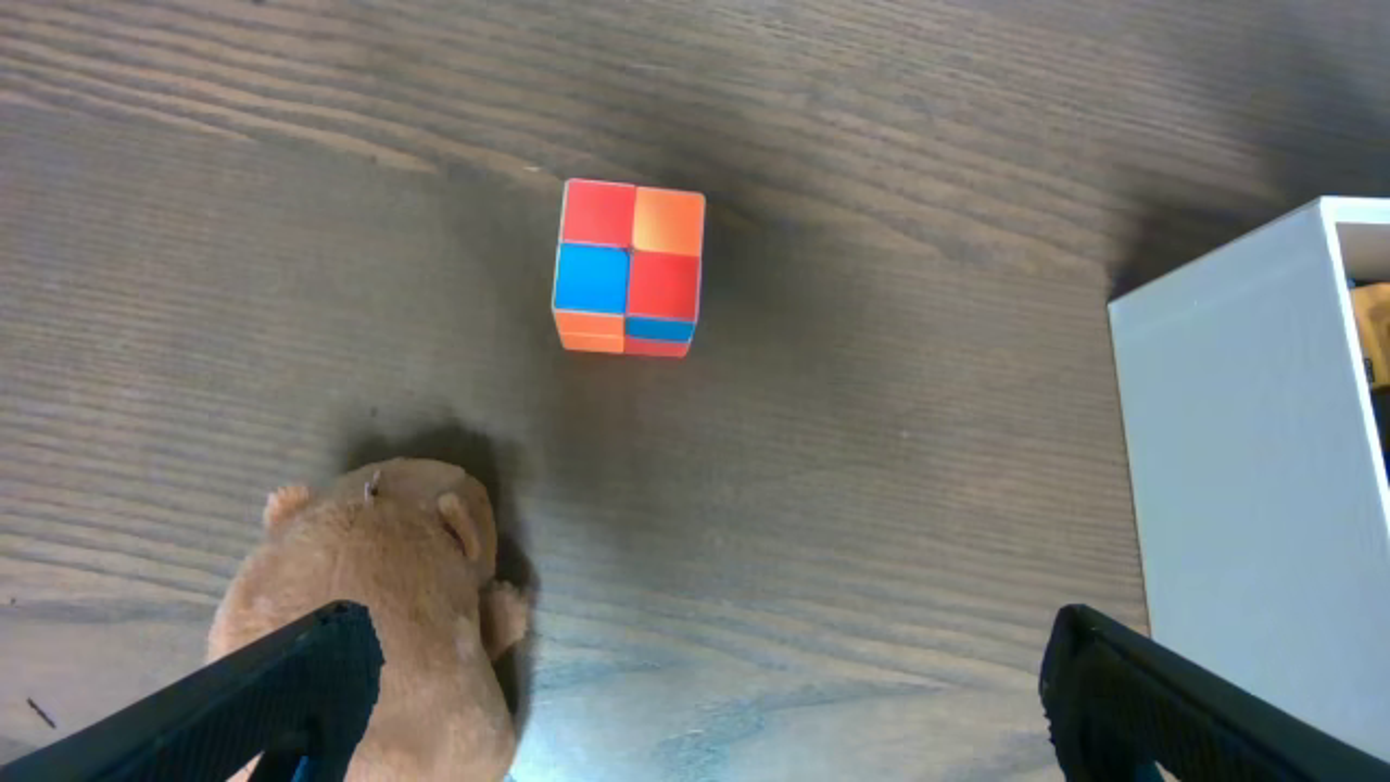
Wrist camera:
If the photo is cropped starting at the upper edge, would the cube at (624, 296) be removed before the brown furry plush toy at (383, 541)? yes
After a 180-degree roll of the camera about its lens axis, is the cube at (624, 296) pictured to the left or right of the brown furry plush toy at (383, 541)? left
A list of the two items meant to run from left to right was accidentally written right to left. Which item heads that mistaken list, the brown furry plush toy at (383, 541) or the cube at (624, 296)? the cube
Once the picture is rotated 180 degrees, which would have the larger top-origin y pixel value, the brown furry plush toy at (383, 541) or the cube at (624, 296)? the cube
